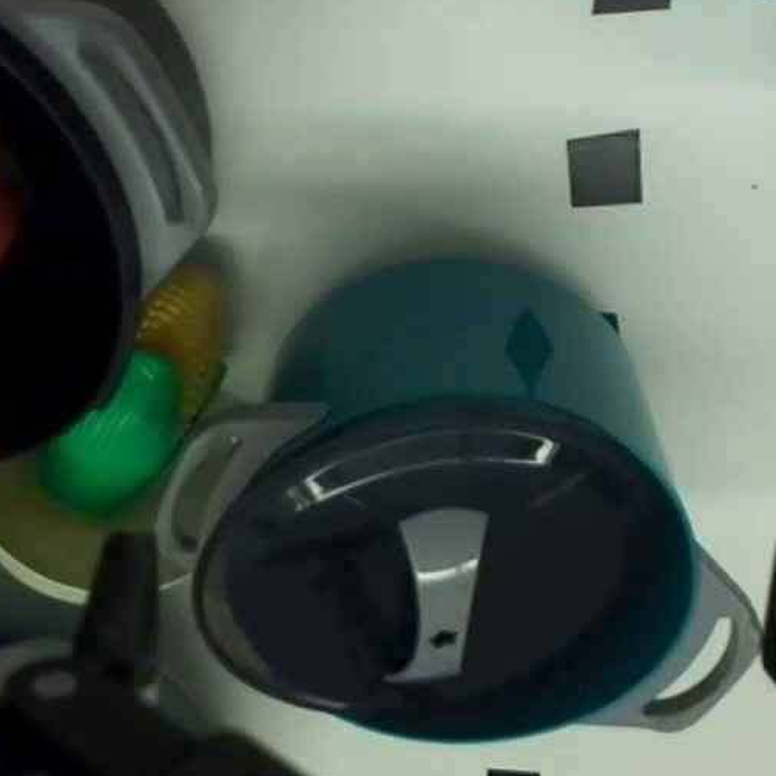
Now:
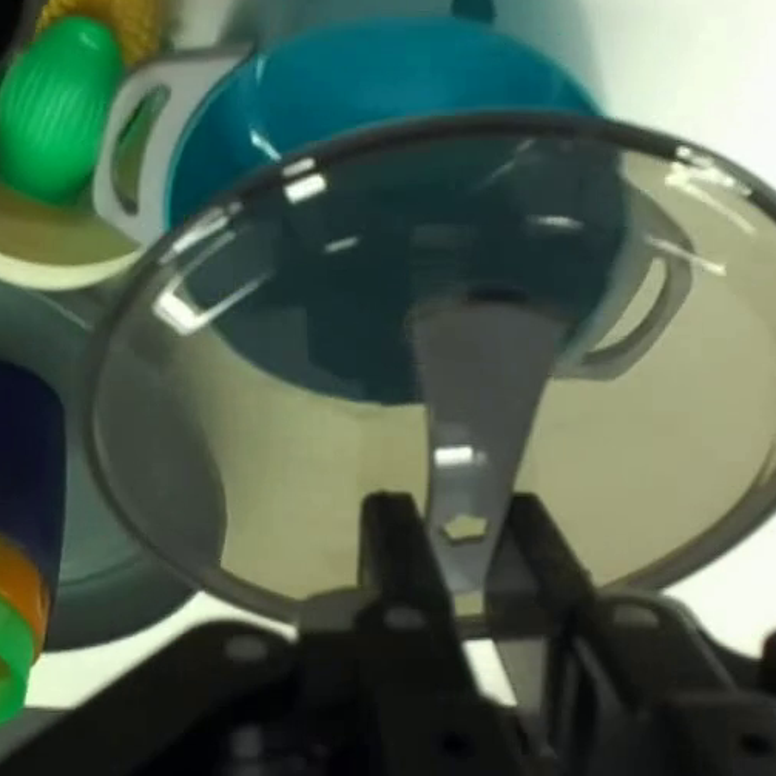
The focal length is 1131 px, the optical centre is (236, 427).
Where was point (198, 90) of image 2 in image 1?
[269, 445]
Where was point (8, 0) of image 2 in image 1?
[80, 345]
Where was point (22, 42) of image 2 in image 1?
[100, 403]
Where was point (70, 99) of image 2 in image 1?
[127, 424]
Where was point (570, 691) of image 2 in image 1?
on the gripper
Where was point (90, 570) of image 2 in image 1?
out of view
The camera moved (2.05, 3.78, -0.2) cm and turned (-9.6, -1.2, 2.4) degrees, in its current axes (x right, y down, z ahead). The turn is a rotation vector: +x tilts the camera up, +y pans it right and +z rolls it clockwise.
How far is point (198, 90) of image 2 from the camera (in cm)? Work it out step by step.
In image 1: (269, 445)
Lens distortion: small
With the camera's turn undone = (269, 445) rotated by (9.6, 1.2, -2.4) degrees = (290, 252)
Shift in y = 252 - 90 = 162 px
Pixels from centre = 252 - 427 = -175 px
Depth = (focal length · move down - pixels from centre · move ahead) / shift = (1131 · 3.78 - (-175) · (-0.2)) / 162 = (4275.18 - 35) / 162 = 4240.18 / 162 = 26.2 cm
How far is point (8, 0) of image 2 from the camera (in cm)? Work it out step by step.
In image 1: (80, 345)
Lens distortion: small
With the camera's turn undone = (80, 345) rotated by (9.6, 1.2, -2.4) degrees = (93, 157)
Shift in y = 157 - 0 = 157 px
Pixels from centre = 157 - 427 = -270 px
Depth = (focal length · move down - pixels from centre · move ahead) / shift = (1131 · 3.78 - (-270) · (-0.2)) / 157 = (4275.18 - 54) / 157 = 4221.18 / 157 = 26.9 cm
